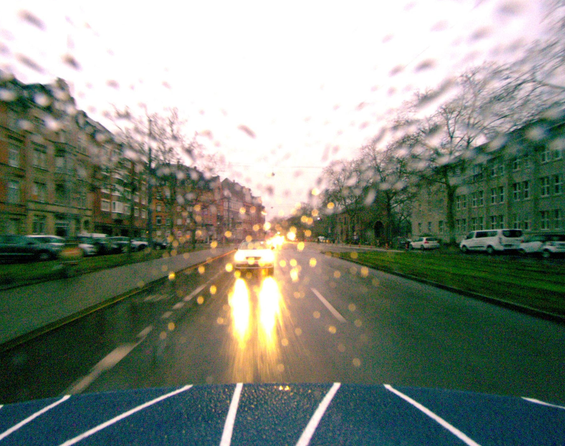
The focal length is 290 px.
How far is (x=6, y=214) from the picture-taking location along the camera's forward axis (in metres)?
23.2

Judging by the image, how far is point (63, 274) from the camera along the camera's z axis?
335 inches

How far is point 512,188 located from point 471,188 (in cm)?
671

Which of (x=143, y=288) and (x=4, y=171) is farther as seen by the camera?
(x=4, y=171)

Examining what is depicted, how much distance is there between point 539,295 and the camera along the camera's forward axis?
7.60m

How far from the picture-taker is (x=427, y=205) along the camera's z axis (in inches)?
2204

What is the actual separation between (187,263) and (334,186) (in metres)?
62.9

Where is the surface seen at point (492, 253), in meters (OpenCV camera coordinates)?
(16.18, 2.50, 25.50)

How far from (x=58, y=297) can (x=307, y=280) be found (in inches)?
305

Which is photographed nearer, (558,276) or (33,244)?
(558,276)

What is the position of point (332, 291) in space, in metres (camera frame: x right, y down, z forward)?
(1.35, 2.01, 8.60)

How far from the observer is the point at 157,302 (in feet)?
23.2

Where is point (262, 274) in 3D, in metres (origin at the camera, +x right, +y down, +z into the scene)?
(-1.03, 2.30, 12.55)

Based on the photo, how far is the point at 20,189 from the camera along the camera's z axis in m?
25.0

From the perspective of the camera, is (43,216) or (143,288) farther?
(43,216)

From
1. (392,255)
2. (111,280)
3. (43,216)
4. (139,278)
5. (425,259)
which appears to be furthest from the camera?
(43,216)

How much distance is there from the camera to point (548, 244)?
70.2ft

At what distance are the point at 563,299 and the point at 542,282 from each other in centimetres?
294

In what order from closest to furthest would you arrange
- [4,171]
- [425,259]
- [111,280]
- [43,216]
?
[111,280], [425,259], [4,171], [43,216]

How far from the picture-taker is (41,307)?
218 inches

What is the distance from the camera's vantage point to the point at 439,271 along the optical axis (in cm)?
1234

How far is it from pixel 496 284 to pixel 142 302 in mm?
9918

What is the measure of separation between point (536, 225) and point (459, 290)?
34.9m
